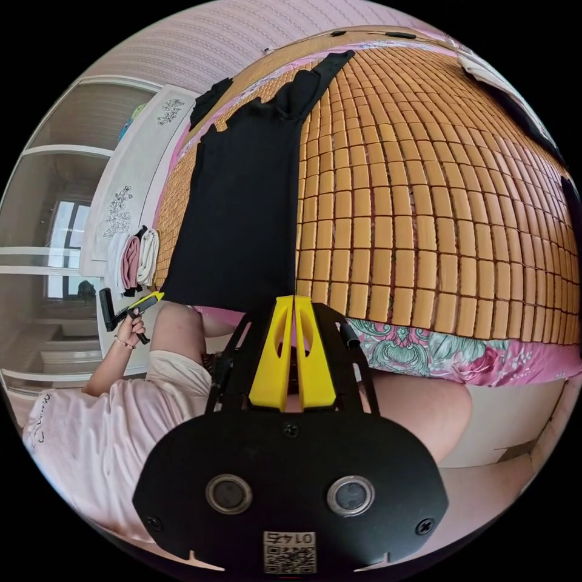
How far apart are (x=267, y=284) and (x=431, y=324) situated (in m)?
0.213

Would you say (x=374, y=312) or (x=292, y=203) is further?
(x=292, y=203)

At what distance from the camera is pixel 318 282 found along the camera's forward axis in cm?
20.3

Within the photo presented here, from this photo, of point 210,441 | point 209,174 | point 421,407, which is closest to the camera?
point 210,441

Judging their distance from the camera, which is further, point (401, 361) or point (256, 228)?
point (256, 228)

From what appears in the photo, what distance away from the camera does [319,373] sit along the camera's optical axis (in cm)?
6.8

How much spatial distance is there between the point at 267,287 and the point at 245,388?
0.638 ft

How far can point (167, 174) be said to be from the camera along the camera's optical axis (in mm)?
836

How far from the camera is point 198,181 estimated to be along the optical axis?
38.4cm

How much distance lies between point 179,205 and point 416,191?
758 mm

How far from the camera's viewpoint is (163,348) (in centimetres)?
38.3

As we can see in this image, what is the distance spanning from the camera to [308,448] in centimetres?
3.9

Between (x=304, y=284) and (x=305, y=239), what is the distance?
5.8cm

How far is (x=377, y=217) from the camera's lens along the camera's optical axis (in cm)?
16.2

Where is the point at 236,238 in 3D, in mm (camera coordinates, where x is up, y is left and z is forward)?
(106, 99, 285)

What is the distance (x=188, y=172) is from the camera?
53.0cm

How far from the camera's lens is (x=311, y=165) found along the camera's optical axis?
0.682ft

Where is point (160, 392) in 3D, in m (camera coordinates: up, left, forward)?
(-0.203, 0.282, 0.267)

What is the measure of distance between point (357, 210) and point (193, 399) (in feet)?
1.497

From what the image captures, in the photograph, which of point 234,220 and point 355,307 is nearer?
point 355,307

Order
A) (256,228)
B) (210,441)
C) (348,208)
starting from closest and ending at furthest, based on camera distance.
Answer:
(210,441)
(348,208)
(256,228)

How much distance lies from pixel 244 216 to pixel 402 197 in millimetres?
245

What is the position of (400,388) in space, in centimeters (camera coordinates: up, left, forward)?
(-10.8, -13.0, 16.2)
